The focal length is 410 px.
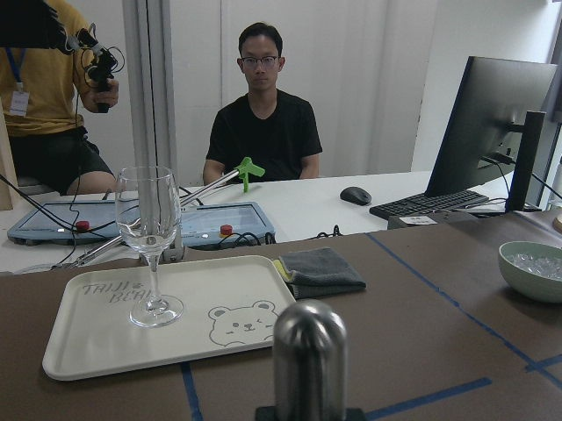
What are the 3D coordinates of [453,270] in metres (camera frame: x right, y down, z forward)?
(0.296, 0.099, 0.702)

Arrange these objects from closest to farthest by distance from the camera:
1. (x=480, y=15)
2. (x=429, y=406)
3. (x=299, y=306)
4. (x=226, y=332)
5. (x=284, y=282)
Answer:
(x=299, y=306) < (x=429, y=406) < (x=226, y=332) < (x=284, y=282) < (x=480, y=15)

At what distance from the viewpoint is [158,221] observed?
0.479 m

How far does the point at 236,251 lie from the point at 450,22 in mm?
2019

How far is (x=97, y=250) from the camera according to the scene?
0.880 m

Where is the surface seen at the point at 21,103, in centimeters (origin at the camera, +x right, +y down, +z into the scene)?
(-95.3, -40.4, 149.2)

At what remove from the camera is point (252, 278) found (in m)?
0.643

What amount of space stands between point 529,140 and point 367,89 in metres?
1.716

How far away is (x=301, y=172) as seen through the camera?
186.6 centimetres

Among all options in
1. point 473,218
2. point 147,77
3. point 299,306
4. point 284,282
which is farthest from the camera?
point 473,218

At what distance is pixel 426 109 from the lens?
89.65 inches

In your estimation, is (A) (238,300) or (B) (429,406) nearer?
(B) (429,406)

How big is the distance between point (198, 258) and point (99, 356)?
25.5 centimetres

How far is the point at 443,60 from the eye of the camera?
2206 millimetres

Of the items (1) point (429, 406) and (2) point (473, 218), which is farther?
(2) point (473, 218)

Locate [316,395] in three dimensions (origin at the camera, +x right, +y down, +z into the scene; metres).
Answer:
(0.011, 0.059, 0.131)

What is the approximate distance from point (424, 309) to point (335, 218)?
0.603 m

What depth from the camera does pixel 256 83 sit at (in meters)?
1.710

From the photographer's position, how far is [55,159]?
146.4 cm

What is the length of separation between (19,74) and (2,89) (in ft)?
0.271

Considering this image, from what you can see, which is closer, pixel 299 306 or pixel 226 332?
pixel 299 306

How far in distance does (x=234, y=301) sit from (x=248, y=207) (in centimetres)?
59.3

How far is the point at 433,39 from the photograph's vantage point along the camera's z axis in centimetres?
213.2
